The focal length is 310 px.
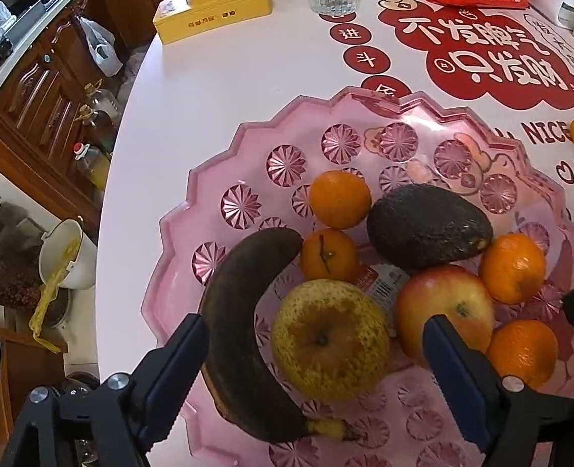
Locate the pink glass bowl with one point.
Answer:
[223,177]

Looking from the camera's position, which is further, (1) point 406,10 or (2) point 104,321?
(1) point 406,10

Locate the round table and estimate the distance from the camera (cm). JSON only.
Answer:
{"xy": [223, 60], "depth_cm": 35.2}

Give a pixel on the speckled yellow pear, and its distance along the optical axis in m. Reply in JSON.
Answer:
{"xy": [329, 339], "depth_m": 0.147}

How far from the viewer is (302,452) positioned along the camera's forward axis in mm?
139

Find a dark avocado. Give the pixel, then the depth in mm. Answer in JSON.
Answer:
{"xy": [431, 227], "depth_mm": 165}

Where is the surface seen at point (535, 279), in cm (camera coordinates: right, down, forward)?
(14.7, 2.8, 14.0)

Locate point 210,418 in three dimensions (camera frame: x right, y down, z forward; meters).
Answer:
(-0.042, 0.096, 0.139)

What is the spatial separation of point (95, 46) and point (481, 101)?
65.89 inches

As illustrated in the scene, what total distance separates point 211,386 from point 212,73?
345mm

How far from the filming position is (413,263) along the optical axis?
0.17 m

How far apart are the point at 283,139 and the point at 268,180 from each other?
3.0 cm

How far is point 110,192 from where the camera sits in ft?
0.94

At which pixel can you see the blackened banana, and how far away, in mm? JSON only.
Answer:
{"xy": [244, 339], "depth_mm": 151}

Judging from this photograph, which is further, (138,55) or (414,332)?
(138,55)

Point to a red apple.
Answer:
[446, 308]

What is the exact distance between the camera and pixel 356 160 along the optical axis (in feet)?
0.72

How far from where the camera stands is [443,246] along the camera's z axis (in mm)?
162

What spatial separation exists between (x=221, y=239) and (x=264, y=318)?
58 mm

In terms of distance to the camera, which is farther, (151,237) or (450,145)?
(151,237)

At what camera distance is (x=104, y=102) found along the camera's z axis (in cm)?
118.5

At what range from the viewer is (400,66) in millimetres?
311

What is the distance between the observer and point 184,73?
13.89 inches
